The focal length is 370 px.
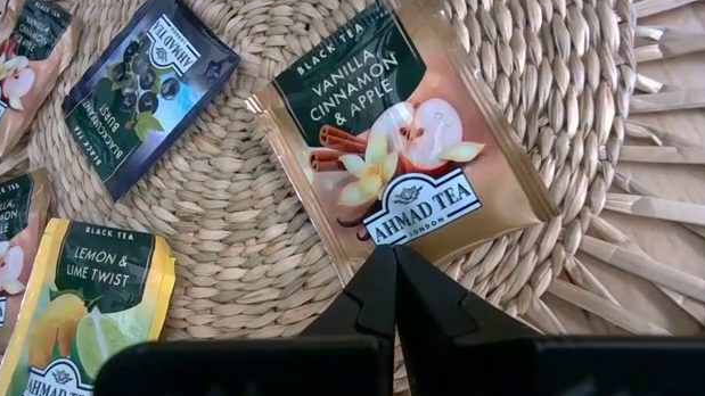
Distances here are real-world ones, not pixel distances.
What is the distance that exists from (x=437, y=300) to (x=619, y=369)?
0.037 m

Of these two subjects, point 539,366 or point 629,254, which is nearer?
point 539,366

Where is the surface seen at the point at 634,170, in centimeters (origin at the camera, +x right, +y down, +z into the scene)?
(8.6, -0.9, 11.0)

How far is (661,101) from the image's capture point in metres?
0.106

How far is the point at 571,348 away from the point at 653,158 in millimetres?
103

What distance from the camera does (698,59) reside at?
107 millimetres

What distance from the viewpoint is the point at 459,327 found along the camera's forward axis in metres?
0.061

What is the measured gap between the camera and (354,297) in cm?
7.2

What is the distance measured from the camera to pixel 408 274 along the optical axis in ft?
0.279

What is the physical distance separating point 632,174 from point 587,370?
0.328 feet

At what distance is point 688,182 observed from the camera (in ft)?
0.347

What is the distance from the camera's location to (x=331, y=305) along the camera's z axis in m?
0.069

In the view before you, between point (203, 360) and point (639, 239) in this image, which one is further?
point (639, 239)

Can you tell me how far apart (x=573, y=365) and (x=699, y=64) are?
12.2 cm

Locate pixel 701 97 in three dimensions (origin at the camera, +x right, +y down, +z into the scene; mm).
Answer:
(102, -30, 105)

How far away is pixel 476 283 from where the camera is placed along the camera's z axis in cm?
11.7

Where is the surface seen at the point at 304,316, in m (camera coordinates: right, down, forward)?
(-0.017, 0.043, 0.134)

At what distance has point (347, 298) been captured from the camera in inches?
2.81

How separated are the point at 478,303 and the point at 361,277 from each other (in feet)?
0.083

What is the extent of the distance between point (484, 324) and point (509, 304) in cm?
6.3
